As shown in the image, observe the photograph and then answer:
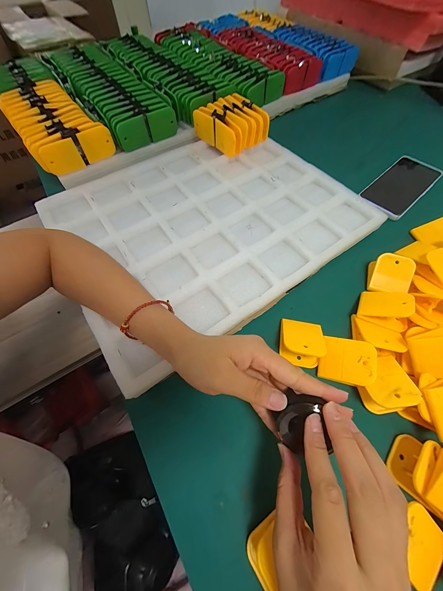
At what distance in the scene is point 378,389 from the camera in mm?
230

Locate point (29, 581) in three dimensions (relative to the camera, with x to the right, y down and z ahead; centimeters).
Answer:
(-15.1, 22.5, 17.7)

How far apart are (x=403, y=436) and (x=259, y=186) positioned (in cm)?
38.5

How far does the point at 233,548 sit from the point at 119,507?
0.597 feet

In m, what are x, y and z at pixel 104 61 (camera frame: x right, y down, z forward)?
(-0.255, -0.511, 0.493)

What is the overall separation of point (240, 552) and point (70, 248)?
32.8 centimetres

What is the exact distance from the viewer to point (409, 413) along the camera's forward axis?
0.785 ft

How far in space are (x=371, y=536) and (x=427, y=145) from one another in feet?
2.26

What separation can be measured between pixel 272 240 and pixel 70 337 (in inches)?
14.78

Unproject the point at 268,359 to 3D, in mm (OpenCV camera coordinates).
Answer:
(37, 51, 178)

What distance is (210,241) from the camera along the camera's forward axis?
335 mm

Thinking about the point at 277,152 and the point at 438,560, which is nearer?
the point at 438,560

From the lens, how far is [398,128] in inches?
20.07

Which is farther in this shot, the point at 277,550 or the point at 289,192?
the point at 289,192

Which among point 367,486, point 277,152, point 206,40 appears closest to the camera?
point 367,486

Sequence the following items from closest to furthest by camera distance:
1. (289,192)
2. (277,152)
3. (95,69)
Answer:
(289,192), (277,152), (95,69)

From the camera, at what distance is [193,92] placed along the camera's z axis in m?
0.44

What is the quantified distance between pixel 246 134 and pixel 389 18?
0.60 meters

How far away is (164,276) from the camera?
11.86 inches

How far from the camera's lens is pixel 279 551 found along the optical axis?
0.480 feet

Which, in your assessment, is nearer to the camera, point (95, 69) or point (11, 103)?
point (11, 103)

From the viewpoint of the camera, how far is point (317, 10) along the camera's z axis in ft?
2.11

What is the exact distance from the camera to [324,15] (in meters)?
0.63
